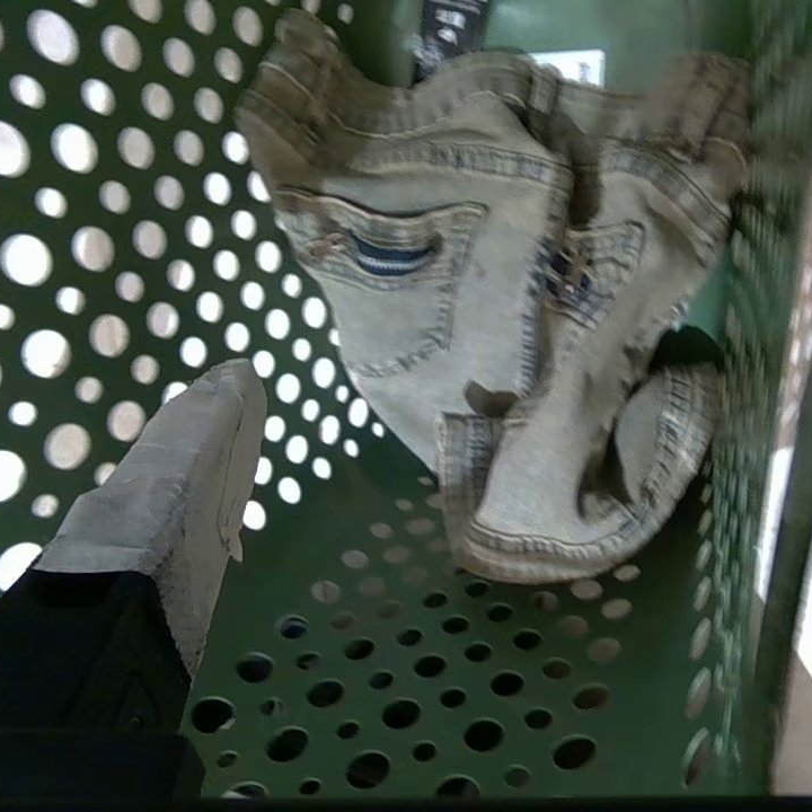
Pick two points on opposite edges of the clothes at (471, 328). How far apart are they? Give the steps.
Physical span ≈ 26.6 cm
Edges: (450, 545), (500, 51)
Apparent span = sqrt((500 - 450)^2 + (545 - 51)^2) = 497 px
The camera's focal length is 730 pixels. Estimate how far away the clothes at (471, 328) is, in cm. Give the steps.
Distance from the camera = focal length * physical span / apparent span = 730 * 26.6 / 497 = 39.1 cm
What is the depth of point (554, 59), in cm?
40.3
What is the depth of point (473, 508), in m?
0.39
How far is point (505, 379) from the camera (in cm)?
42.6
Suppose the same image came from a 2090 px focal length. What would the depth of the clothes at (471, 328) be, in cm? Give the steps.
Distance from the camera = focal length * physical span / apparent span = 2090 * 26.6 / 497 = 111.9 cm
